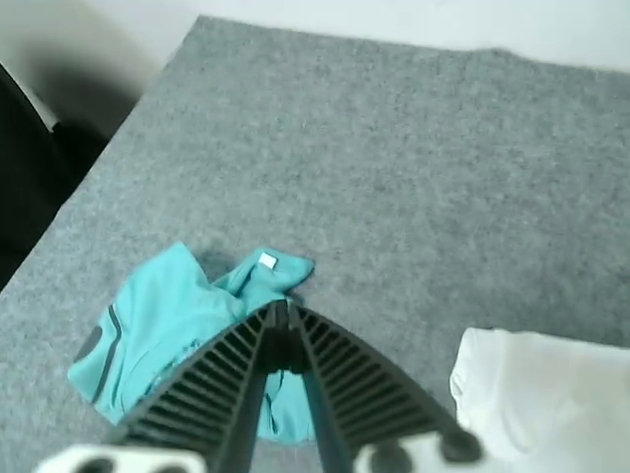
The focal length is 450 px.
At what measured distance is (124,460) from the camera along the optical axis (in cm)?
7.2

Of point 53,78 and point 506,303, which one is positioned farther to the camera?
point 53,78

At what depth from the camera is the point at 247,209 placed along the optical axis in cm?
43.3

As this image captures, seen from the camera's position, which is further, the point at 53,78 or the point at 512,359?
the point at 53,78

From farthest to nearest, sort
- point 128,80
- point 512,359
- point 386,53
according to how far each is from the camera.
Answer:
point 128,80 → point 386,53 → point 512,359

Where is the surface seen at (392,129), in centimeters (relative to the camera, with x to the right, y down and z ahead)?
(7.7, -10.7, 44.8)

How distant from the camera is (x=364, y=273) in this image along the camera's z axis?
0.38 meters

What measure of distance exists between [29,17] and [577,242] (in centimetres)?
86.0

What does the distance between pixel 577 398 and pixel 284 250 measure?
0.25 meters

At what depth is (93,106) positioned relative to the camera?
89.8cm

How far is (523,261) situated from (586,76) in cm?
21.1

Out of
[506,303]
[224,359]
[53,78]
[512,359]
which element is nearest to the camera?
[224,359]

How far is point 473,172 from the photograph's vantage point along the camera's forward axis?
16.12 inches

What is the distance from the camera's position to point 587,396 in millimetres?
304

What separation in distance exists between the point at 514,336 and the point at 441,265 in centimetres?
7.9

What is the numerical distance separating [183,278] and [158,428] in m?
0.28

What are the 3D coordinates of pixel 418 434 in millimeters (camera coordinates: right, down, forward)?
(18, 35, 79)

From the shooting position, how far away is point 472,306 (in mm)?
355

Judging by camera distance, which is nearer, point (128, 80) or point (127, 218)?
point (127, 218)

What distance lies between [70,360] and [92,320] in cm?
3.7

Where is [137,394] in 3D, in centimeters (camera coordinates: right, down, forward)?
(-12.6, 11.2, 32.0)

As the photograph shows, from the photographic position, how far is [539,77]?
445 millimetres

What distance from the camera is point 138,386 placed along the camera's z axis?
0.32 metres
